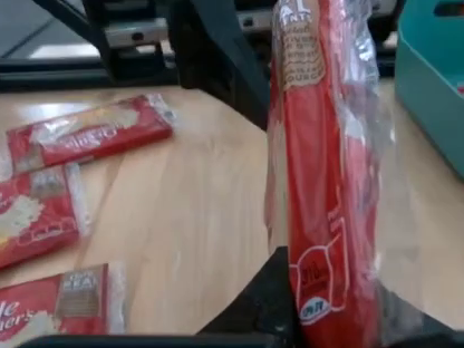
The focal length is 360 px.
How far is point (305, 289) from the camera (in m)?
0.071
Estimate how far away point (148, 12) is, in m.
0.185
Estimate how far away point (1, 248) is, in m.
0.265
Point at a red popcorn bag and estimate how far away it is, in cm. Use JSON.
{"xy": [90, 134], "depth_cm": 38.1}
